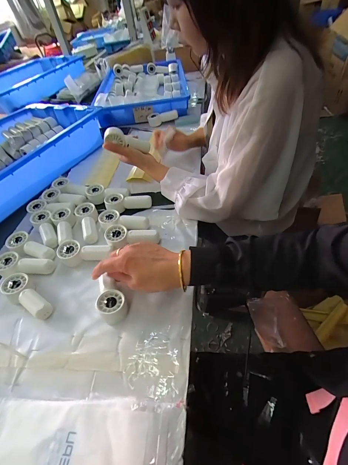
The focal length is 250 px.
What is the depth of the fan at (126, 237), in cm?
51.0
